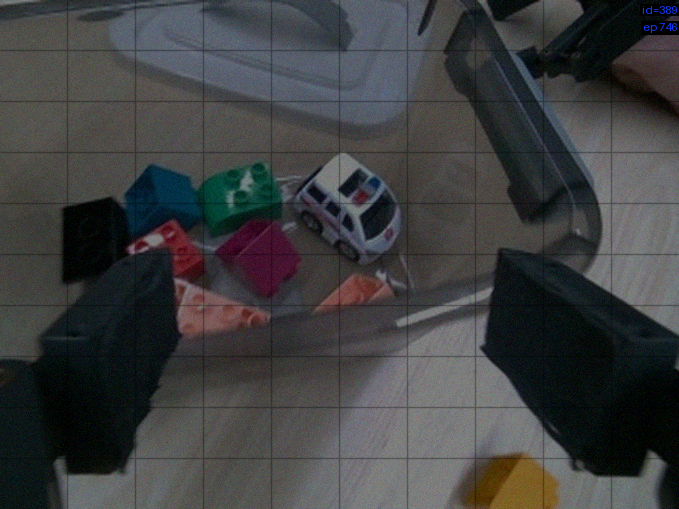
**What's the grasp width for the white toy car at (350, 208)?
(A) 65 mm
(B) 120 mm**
(A) 65 mm

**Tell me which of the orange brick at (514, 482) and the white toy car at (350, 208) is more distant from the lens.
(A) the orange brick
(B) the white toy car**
(B) the white toy car

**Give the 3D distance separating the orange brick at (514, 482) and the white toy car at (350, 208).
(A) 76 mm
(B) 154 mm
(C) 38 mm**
(B) 154 mm

